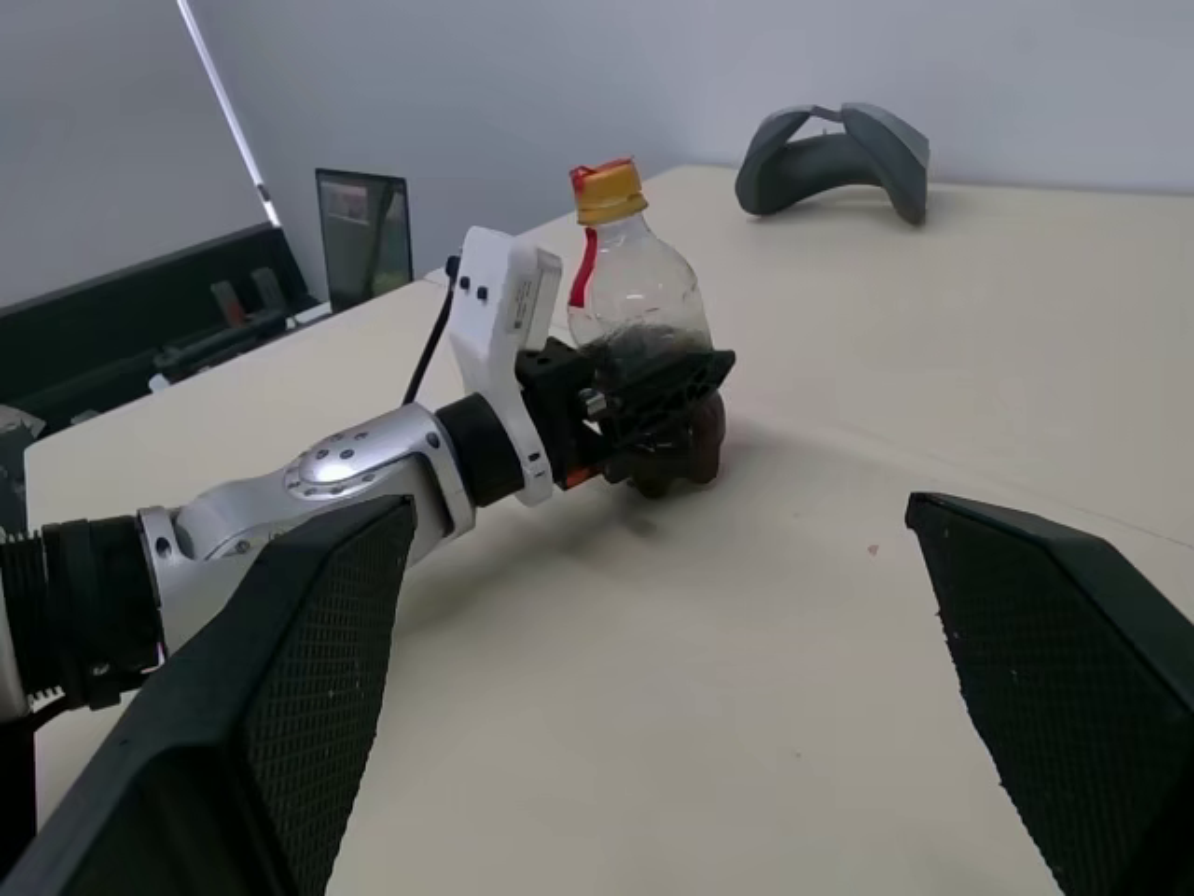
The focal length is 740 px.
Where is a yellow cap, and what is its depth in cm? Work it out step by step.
Position in the image: (607, 191)
Opposite edges: (576, 198), (640, 185)
Size in the image = sqrt((640 - 576)**2 + (198 - 185)**2) = 65 px
Real size ~ 2.7 cm
Distance from the camera = focal length * real size / size in the image = 740 * 2.7 / 65 = 30.7 cm
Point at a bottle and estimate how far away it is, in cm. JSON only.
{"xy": [637, 308], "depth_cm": 31.6}
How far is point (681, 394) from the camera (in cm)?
32.9
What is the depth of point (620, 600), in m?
0.314
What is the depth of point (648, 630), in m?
0.298
